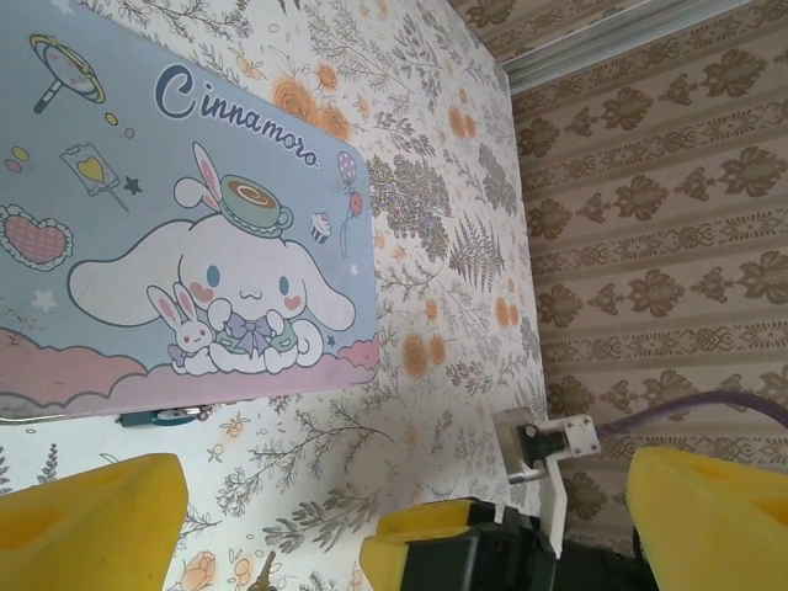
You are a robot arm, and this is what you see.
Which way must you shift to be aligned with the tin seen at [185, 185]: left or right?
A. left B. right

A.

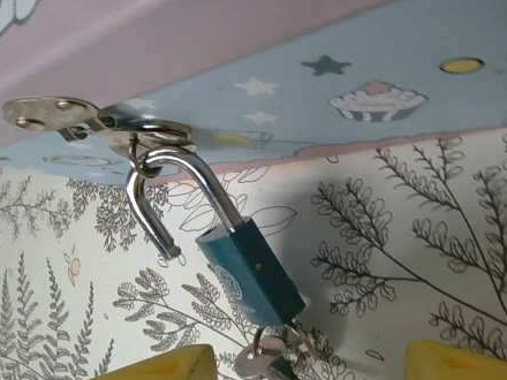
Which way must you shift to be aligned with the hasp seen at [52, 113]: left or right?
A. right B. left

B.

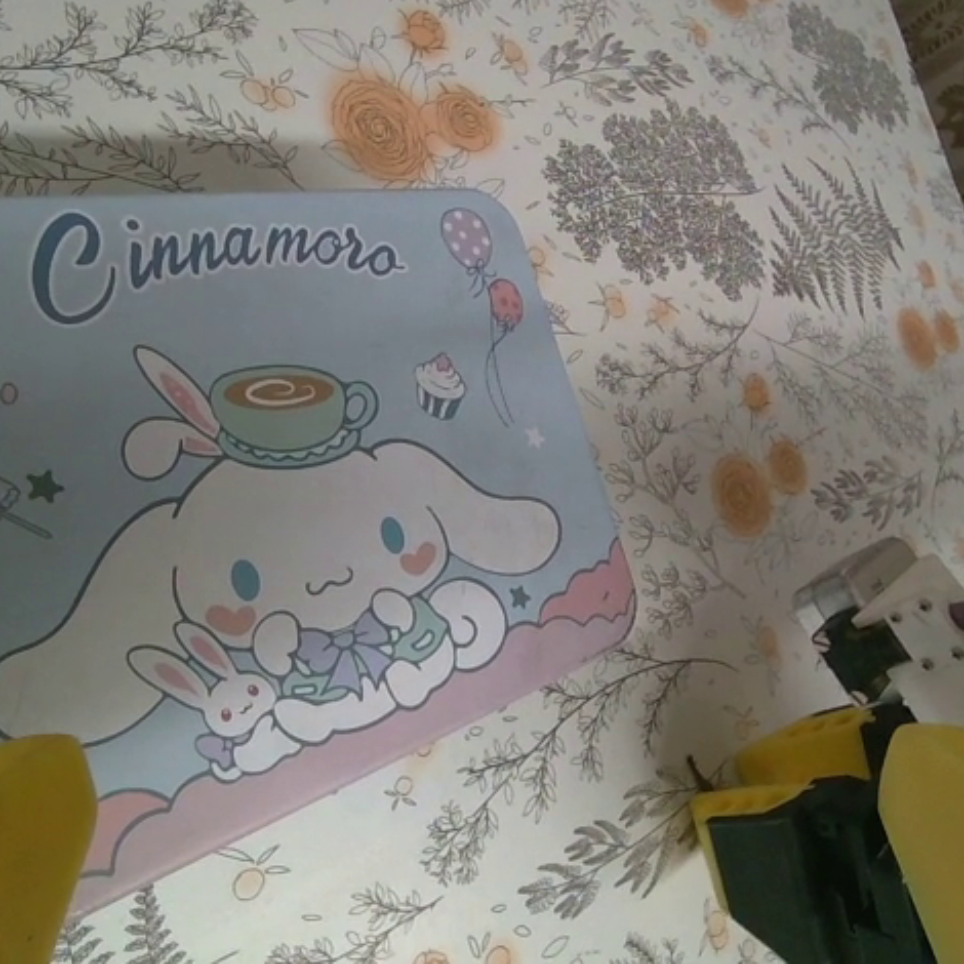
Which way must you shift to be aligned with the pale blue cartoon-printed tin seen at [220, 493]: left or right?
A. left B. right

A.

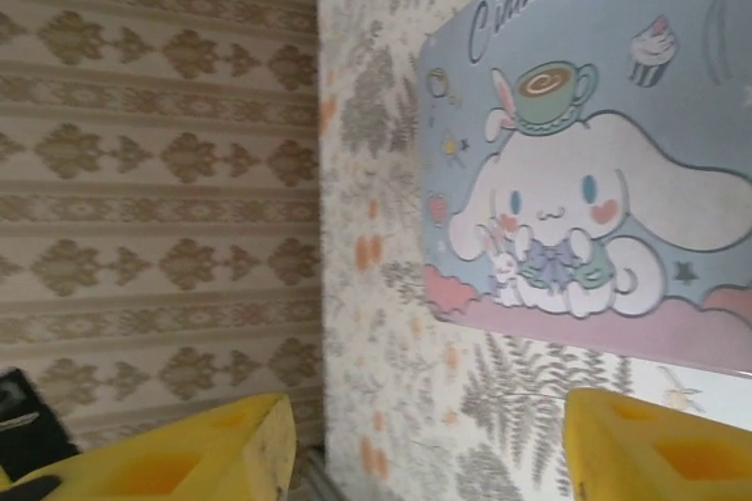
Which way must you shift to be aligned with the tin seen at [628, 156]: left or right?
A. left B. right

B.

